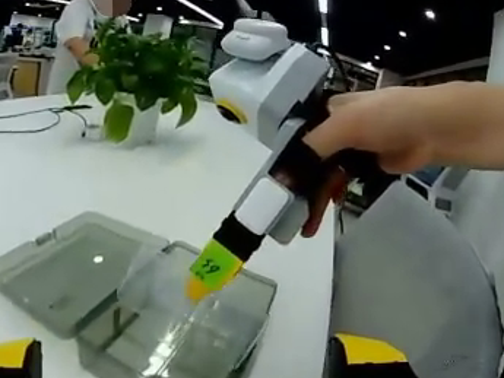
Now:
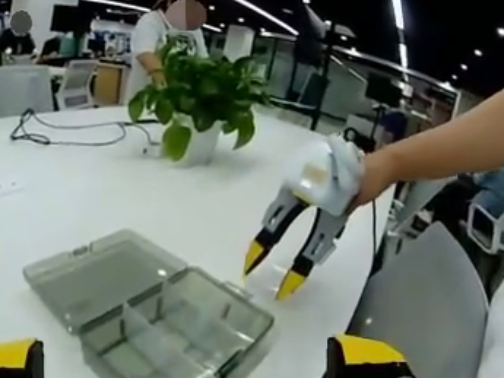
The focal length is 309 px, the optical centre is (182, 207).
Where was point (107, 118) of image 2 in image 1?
[38, 106]
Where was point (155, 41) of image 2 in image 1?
[84, 26]
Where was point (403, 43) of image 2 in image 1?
[326, 26]
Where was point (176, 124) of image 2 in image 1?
[117, 104]
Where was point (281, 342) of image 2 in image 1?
[278, 309]
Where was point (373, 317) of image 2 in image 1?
[354, 274]
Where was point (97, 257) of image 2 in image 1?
[63, 244]
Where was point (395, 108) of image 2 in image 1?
hidden
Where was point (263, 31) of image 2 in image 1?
[182, 19]
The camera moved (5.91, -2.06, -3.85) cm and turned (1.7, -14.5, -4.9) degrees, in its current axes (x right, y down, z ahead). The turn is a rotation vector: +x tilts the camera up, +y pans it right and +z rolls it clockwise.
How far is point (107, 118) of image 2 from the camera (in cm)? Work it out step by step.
In image 1: (38, 106)
Lens distortion: too large to triangulate
Depth ≈ 110.2 cm
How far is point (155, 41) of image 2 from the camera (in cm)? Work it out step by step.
In image 1: (84, 26)
Lens distortion: too large to triangulate
Depth ≈ 138.6 cm
